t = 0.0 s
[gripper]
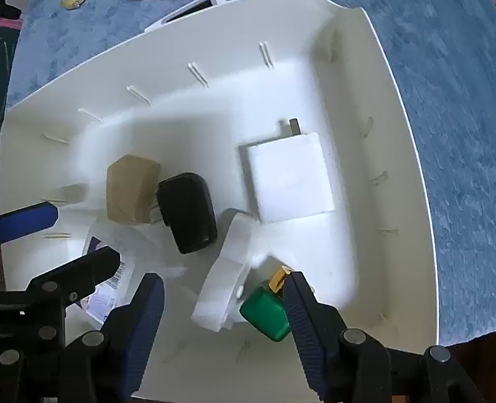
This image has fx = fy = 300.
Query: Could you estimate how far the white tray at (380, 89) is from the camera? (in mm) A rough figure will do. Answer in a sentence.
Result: It's roughly 151 mm from the lens.
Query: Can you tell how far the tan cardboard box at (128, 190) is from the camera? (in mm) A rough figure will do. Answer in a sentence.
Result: That's 232 mm.
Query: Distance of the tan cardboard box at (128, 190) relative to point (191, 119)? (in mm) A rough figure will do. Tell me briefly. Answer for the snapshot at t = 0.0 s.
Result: 81 mm
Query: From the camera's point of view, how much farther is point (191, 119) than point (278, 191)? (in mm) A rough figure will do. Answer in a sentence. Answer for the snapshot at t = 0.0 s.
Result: I'd say 51 mm.
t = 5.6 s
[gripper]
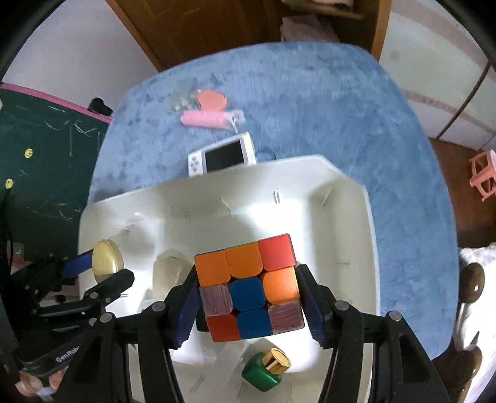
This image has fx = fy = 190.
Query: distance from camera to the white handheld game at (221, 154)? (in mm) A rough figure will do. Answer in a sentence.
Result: It's about 223 mm away.
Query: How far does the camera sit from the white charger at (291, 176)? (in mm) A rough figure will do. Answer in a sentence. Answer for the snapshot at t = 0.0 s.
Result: The depth is 196 mm.
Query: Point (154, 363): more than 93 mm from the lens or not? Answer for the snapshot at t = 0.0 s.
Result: Yes
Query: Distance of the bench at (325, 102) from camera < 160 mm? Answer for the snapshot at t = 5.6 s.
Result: No
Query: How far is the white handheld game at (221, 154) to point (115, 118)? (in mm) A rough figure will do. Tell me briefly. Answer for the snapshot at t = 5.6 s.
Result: Approximately 376 mm.
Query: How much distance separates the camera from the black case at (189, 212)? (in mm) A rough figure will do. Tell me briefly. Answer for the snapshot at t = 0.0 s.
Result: Approximately 220 mm.
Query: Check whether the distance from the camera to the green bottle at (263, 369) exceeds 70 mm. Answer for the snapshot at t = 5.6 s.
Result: Yes
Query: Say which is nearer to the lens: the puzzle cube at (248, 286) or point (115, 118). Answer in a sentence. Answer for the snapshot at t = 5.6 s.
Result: The puzzle cube at (248, 286) is in front.
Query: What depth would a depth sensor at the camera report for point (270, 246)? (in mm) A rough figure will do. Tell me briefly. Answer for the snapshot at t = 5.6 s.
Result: Depth: 100 mm.
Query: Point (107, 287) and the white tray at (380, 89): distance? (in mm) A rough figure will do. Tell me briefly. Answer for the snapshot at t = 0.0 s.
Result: Close to 244 mm.
